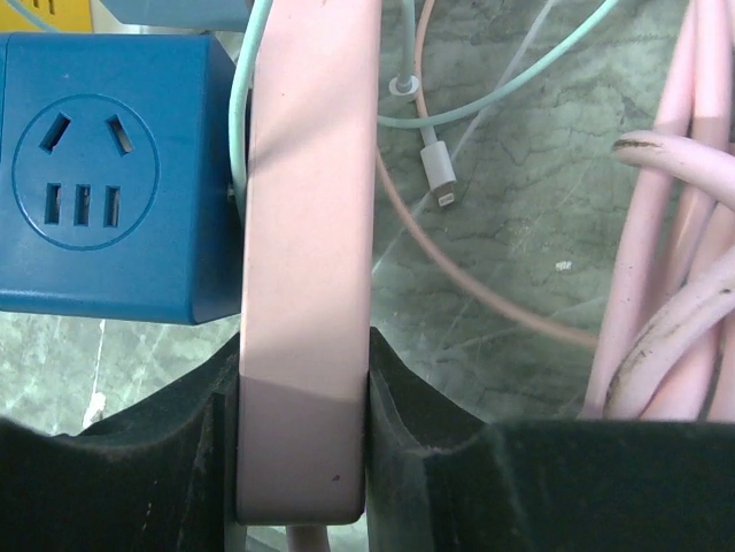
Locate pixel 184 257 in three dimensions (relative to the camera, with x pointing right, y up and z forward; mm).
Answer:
(-37, 4, 98)

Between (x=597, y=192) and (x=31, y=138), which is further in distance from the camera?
(x=597, y=192)

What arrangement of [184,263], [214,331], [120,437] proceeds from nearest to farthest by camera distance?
[120,437] → [184,263] → [214,331]

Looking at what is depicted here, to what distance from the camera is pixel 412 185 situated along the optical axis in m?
0.175

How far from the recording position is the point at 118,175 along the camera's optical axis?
0.099 meters

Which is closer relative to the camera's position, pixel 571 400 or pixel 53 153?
pixel 53 153

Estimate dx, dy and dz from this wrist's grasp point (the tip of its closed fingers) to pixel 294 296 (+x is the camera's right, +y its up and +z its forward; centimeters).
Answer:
(0.1, 1.4, -4.3)

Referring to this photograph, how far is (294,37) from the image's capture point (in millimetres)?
108

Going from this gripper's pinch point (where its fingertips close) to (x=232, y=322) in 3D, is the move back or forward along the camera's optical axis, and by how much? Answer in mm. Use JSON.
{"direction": "forward", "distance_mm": 64}

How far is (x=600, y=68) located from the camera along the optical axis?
0.148m

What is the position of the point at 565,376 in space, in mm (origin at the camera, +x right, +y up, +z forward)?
(58, -30, 152)

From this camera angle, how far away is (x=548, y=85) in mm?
155

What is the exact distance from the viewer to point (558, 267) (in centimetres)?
15.3

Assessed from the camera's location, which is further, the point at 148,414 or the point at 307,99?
the point at 307,99

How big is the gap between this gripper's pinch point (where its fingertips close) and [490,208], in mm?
70

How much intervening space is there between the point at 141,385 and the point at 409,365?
0.475 ft

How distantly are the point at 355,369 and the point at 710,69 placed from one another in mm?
115

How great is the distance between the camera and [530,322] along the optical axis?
0.516 feet

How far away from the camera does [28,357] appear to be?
0.290m

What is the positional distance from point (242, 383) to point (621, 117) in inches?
4.97

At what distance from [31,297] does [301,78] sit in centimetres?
7.4

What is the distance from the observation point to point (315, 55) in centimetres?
10.8

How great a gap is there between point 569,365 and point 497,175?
0.062m

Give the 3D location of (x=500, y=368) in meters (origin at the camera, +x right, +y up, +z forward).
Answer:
(0.042, -0.029, 0.161)

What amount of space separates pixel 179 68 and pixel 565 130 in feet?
0.363

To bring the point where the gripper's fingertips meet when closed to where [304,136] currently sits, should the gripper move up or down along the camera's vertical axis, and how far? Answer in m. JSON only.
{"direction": "up", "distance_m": 0.048}

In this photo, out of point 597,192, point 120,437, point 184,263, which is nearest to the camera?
point 120,437
